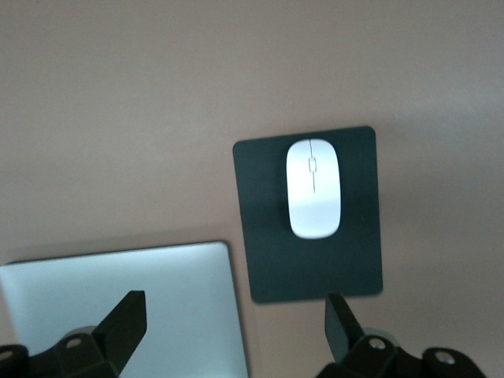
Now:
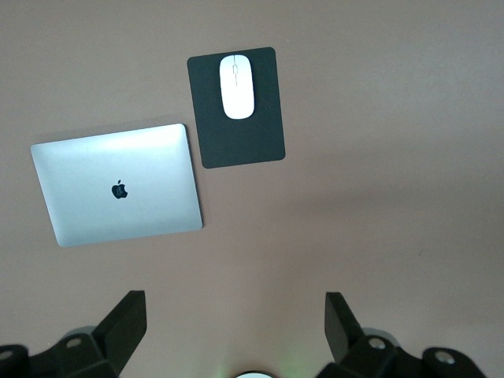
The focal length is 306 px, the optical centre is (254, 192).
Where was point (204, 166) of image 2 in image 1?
[254, 301]
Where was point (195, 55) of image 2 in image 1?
[247, 138]
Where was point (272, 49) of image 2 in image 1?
[372, 130]
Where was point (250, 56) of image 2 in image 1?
[336, 141]
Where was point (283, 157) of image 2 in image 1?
[379, 292]
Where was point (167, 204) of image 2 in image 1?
[196, 355]
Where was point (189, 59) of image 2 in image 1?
[236, 144]
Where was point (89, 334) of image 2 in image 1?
on the gripper
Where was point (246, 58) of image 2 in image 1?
[330, 146]
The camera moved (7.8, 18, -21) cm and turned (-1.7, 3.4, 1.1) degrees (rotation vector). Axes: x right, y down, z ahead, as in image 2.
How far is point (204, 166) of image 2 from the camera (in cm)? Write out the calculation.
In image 1: (254, 301)
Lens distortion: small
With the camera's turn undone = (254, 301) rotated by (1.7, -3.4, -1.1) degrees = (238, 291)
Disparity in y = 291 − 166 = 125 px
Pixels from centre = 291 − 192 = 99 px
Depth = (focal length × move down − pixels from centre × move ahead) / disparity = (306 × 18 − 99 × (-21)) / 125 = (5508 − (-2079)) / 125 = 7587 / 125 = 60.7 cm
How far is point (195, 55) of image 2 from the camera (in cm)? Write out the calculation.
In image 1: (247, 138)
Lens distortion: small
With the camera's turn undone = (247, 138) rotated by (1.7, -3.4, -1.1) degrees = (228, 129)
Disparity in y = 129 − 55 = 74 px
Pixels from centre = 129 − 192 = -63 px
Depth = (focal length × move down − pixels from centre × move ahead) / disparity = (306 × 18 − (-63) × (-21)) / 74 = (5508 − 1323) / 74 = 4185 / 74 = 56.6 cm
